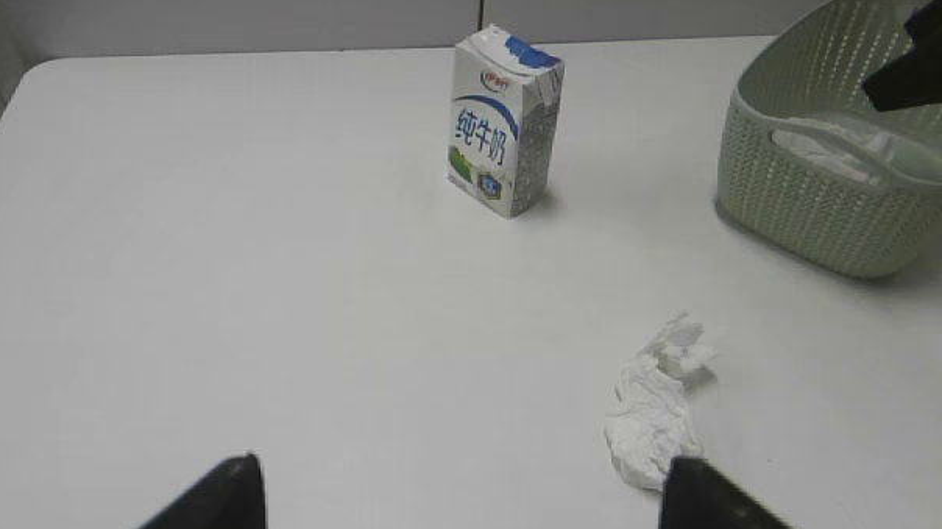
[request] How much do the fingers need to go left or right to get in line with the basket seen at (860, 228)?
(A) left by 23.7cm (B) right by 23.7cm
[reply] B
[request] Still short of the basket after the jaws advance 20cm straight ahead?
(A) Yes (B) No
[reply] A
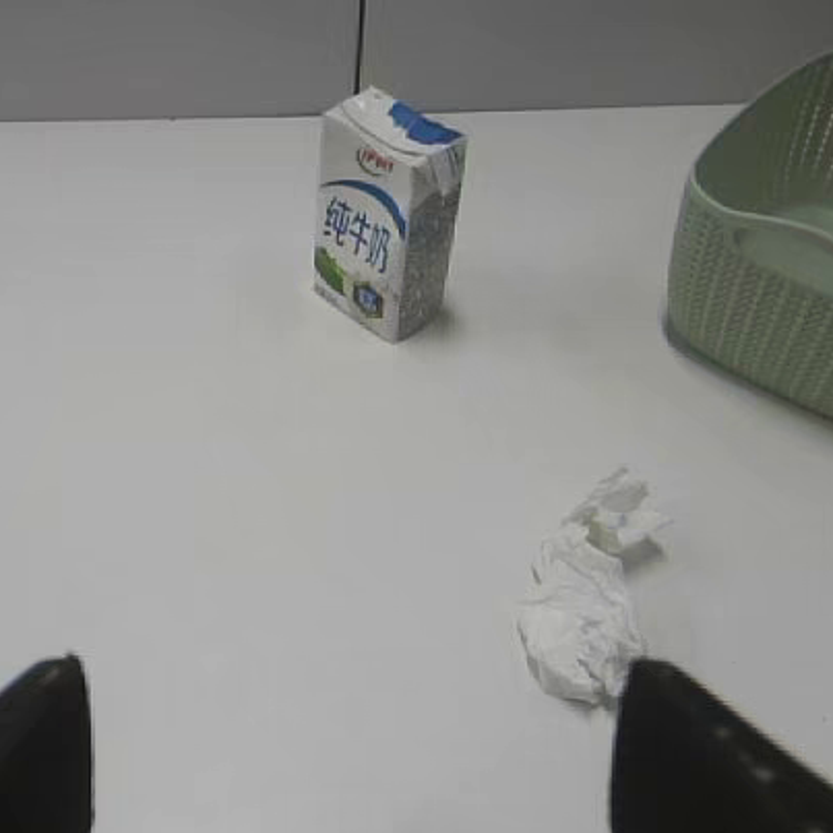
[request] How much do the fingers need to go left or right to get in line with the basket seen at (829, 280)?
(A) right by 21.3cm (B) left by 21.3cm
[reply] A
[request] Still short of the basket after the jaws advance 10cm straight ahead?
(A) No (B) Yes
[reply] B
